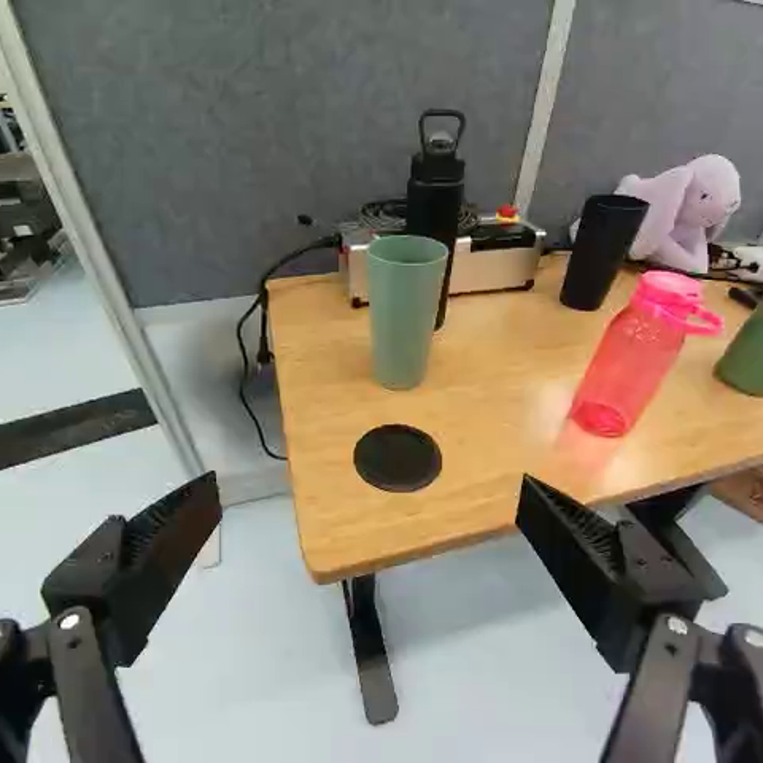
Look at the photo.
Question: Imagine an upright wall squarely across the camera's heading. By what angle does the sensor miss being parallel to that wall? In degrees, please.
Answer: About 38 deg

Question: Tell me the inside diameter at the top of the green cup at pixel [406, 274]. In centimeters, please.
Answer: About 8.7 cm

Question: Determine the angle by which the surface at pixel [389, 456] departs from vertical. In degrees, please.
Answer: About 89 deg

